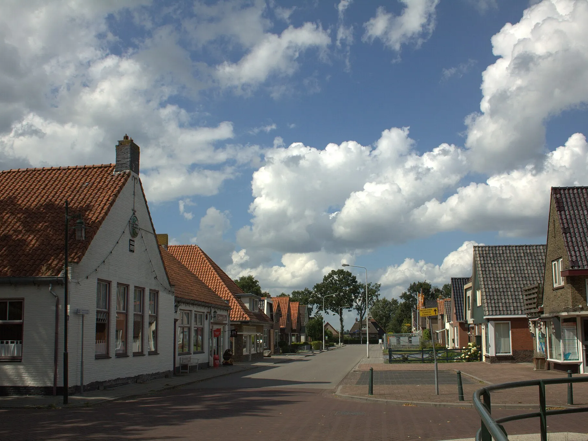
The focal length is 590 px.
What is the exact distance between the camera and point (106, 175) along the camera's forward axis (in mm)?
23618

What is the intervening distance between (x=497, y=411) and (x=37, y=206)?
1835cm

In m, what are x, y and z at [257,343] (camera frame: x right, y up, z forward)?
(-2.96, -10.06, 48.10)

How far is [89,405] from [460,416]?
32.9ft

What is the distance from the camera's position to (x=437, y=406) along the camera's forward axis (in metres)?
15.6

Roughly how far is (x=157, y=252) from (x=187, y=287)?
7.06 meters

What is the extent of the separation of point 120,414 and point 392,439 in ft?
22.8

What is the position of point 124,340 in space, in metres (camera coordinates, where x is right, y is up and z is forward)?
(-6.57, -4.64, 22.91)

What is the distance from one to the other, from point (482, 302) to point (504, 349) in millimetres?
3058

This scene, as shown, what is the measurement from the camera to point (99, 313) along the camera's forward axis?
2100 centimetres

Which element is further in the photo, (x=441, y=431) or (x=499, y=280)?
(x=499, y=280)

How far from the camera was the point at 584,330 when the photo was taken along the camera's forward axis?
24.7 metres

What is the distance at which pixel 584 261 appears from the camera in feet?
80.2

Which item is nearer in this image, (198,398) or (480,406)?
(480,406)

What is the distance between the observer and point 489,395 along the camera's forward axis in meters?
7.00

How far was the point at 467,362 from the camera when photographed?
37.5 m

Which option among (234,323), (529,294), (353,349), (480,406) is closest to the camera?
(480,406)

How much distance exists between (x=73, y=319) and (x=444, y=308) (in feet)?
170

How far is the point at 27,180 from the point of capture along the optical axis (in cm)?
2395

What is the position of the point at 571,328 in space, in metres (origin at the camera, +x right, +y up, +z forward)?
(12.00, -4.69, 25.13)

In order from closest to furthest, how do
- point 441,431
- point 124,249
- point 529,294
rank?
point 441,431
point 124,249
point 529,294

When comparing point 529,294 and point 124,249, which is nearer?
point 124,249

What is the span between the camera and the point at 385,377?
26.2 metres
